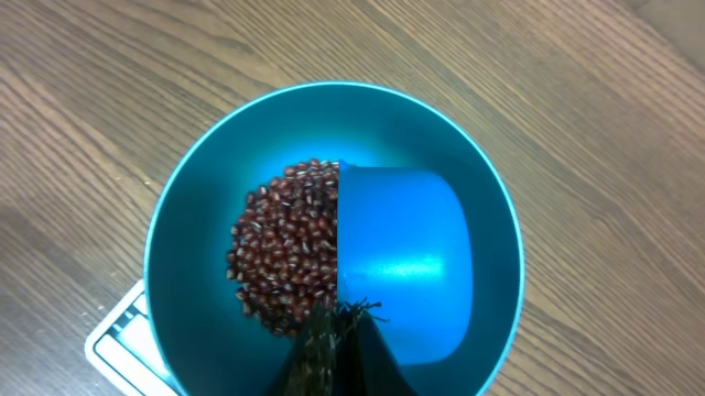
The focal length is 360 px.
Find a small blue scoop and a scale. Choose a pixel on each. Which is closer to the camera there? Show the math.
Small blue scoop: at (404, 262), depth ≈ 11.5 cm
Scale: at (121, 350), depth ≈ 21.9 cm
Comparison: 11.5 < 21.9
Answer: small blue scoop
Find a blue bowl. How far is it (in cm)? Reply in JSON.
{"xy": [358, 122], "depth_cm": 18.9}
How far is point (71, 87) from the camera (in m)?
0.247
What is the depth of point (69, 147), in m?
0.243
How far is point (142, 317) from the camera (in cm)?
22.1
